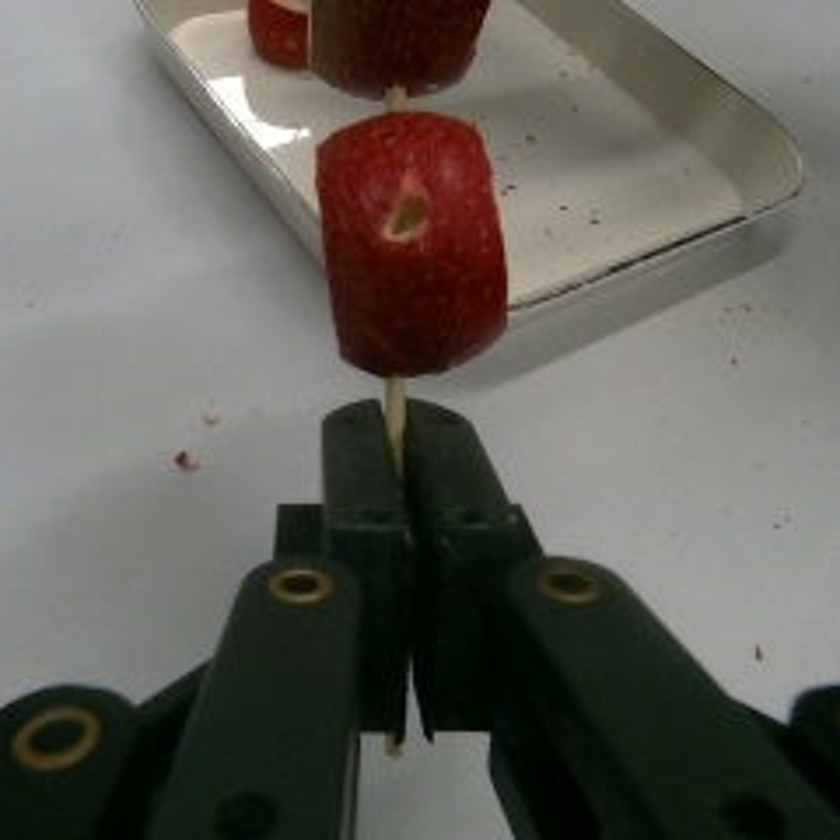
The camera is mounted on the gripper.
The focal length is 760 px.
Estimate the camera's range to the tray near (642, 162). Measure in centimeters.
22.0 centimeters.

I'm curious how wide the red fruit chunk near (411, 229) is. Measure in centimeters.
The red fruit chunk near (411, 229): about 1.8 centimeters.

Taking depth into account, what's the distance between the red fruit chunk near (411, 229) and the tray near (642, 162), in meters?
Just about 0.175 meters.

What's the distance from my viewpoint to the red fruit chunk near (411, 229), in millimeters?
Looks like 77 millimeters.

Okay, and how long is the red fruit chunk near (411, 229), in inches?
Approximately 1.1 inches.

